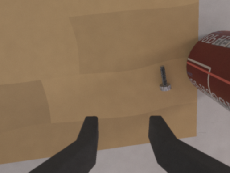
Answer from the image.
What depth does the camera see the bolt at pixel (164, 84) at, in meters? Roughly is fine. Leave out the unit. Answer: 0.18
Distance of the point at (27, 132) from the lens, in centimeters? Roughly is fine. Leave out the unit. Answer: 20
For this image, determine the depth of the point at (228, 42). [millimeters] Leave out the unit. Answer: 134
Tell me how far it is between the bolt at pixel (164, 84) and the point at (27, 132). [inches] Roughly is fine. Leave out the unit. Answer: 7
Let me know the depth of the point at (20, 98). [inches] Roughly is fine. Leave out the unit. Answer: 7
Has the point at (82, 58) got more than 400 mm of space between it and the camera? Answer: no
